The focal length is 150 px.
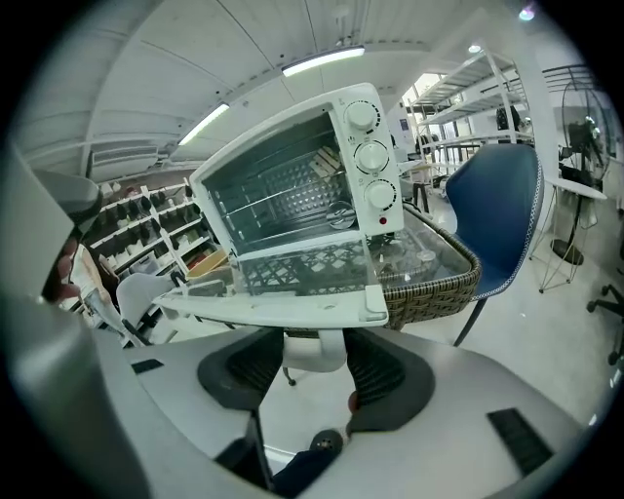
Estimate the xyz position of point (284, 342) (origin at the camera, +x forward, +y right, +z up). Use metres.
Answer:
(0.091, -0.022, -0.064)

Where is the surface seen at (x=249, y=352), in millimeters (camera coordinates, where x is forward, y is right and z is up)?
(60, -32, -50)

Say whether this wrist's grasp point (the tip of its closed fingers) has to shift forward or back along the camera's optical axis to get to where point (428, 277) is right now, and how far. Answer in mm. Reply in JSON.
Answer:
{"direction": "forward", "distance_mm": 60}

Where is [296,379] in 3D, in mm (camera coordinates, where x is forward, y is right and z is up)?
(599, -94, -658)

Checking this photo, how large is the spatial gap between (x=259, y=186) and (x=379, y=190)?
1.422 ft

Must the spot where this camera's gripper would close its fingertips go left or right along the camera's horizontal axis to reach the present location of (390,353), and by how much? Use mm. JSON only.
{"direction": "right", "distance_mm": 40}

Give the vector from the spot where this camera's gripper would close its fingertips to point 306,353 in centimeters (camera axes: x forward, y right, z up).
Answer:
(-2.1, 0.1, -1.5)

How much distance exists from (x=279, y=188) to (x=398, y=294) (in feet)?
1.605

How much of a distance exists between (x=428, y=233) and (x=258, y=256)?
0.368 metres

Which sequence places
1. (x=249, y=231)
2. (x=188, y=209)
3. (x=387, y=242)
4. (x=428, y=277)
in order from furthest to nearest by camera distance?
(x=188, y=209) > (x=249, y=231) > (x=387, y=242) > (x=428, y=277)

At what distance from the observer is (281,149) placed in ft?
0.905

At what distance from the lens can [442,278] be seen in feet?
0.466

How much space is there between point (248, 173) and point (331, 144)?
26.4 cm

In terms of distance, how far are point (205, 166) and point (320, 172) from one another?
0.275 m

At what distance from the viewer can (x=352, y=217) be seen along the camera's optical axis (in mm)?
317

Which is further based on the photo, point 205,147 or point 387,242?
point 205,147

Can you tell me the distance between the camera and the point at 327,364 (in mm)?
82

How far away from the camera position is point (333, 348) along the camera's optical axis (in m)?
0.079

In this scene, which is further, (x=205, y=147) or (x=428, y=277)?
(x=205, y=147)

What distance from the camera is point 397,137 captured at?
4066mm

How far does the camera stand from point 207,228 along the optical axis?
2.856 m

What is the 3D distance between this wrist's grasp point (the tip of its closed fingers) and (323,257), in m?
0.122

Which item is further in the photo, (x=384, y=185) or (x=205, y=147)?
(x=205, y=147)

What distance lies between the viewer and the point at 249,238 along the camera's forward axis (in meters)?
0.416

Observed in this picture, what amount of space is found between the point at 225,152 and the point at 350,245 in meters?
0.293

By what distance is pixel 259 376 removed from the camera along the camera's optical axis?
0.066 meters

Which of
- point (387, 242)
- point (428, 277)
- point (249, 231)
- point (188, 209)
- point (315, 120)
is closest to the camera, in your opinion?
point (428, 277)
